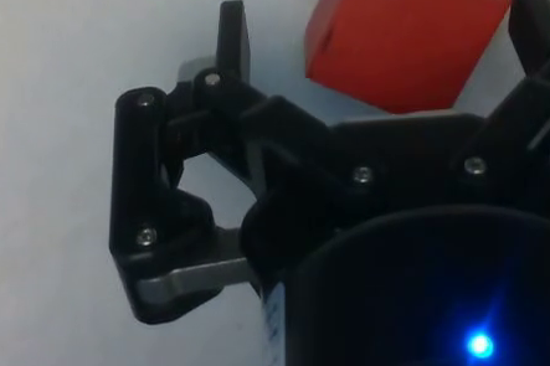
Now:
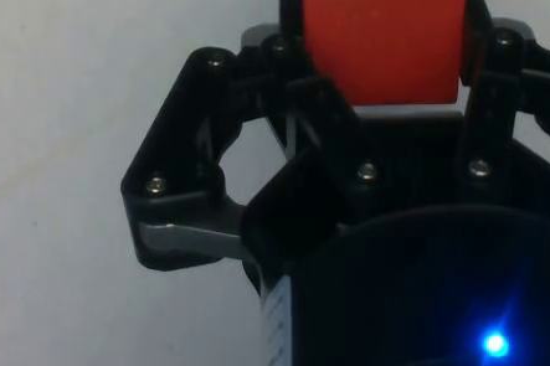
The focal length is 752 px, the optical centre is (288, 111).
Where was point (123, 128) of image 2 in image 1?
[62, 262]
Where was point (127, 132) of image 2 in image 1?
[67, 267]
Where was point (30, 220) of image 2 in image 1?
out of view
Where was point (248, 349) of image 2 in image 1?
out of view
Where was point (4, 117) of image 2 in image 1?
out of view
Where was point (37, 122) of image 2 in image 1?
out of view
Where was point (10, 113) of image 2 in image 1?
out of view
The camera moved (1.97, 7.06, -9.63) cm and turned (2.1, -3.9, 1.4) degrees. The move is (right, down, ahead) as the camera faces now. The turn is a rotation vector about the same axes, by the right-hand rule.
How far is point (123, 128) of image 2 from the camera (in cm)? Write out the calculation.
Match in image 1: (62, 262)
Lens distortion: small
Corrected for the turn = (62, 262) rotated by (-2.1, 3.9, -1.4) degrees = (119, 293)
Shift in y = 293 - 128 = 165 px
Pixels from centre = 293 - 111 = 182 px
Depth = (focal length * move down - pixels from centre * move ahead) / shift = (752 * 7.06 - 182 * (-9.63)) / 165 = (5309.12 - (-1752.66)) / 165 = 7061.78 / 165 = 42.8 cm
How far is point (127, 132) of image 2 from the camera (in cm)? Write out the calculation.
Match in image 1: (67, 267)
Lens distortion: small
Corrected for the turn = (67, 267) rotated by (-2.1, 3.9, -1.4) degrees = (124, 298)
Shift in y = 298 - 132 = 166 px
Pixels from centre = 298 - 111 = 187 px
Depth = (focal length * move down - pixels from centre * move ahead) / shift = (752 * 7.06 - 187 * (-9.63)) / 166 = (5309.12 - (-1800.81)) / 166 = 7109.93 / 166 = 42.8 cm
